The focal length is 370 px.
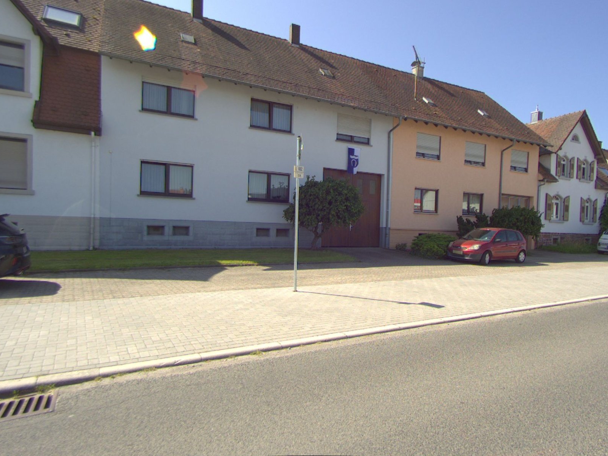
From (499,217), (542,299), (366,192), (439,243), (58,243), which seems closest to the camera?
(542,299)

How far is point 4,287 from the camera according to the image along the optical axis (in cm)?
702

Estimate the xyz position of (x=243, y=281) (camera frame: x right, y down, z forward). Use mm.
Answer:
(-1419, 1188, 8788)

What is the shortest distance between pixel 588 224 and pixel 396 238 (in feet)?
59.4

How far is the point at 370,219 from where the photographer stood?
63.3ft

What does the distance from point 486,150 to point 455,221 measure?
4885 mm

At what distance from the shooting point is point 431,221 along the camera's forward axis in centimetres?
2067

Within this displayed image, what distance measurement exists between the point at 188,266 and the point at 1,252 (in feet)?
14.2

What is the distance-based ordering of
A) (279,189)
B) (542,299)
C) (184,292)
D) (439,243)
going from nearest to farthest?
1. (184,292)
2. (542,299)
3. (439,243)
4. (279,189)

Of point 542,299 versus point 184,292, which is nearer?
point 184,292

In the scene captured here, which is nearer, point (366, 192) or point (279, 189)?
point (279, 189)

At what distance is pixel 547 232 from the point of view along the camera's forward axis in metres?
25.2

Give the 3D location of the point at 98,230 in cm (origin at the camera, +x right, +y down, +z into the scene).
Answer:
(-742, 10, 1373)

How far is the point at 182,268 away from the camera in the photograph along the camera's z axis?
10447 millimetres

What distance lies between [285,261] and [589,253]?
1845cm

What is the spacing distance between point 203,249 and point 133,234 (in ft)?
8.99

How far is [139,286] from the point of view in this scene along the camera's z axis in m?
7.94

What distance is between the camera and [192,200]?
15.1 meters

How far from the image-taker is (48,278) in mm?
8293

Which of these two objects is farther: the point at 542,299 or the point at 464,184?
the point at 464,184

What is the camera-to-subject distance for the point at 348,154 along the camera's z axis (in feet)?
59.6

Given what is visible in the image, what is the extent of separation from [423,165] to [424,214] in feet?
8.39

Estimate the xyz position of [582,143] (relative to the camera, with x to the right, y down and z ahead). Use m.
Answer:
(20.38, -5.91, 26.80)
